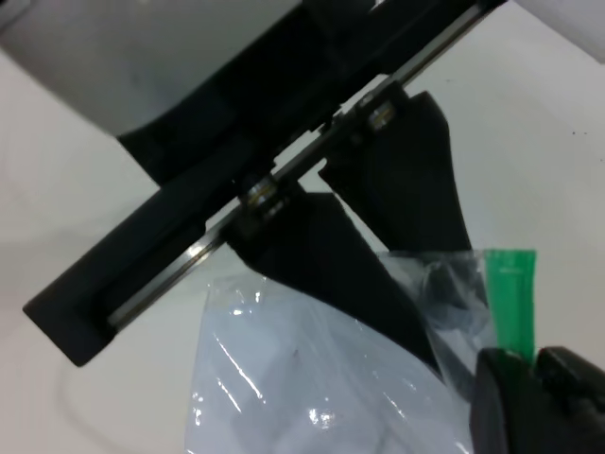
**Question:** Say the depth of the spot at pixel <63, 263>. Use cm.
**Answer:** Roughly 32.3 centimetres.

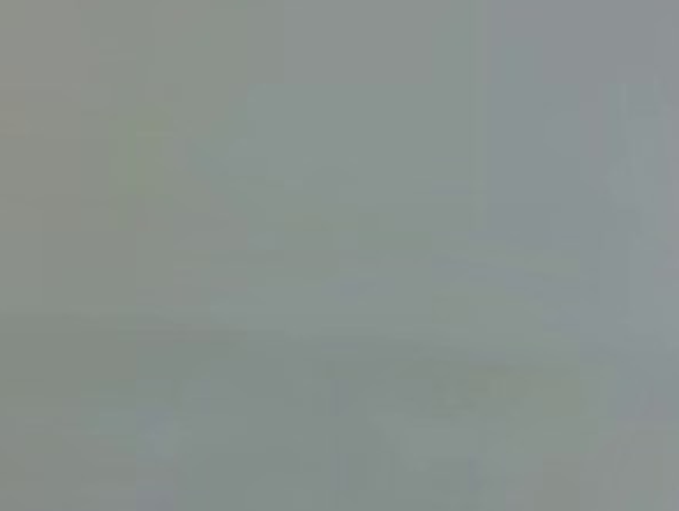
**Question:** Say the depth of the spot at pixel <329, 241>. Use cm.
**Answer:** Roughly 52.9 centimetres.

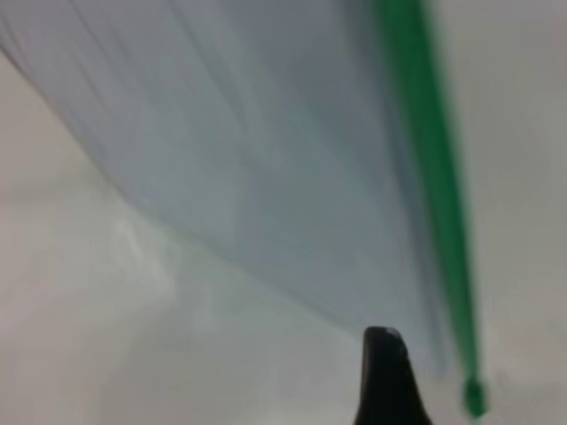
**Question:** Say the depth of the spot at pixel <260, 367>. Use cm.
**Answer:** Roughly 25.7 centimetres.

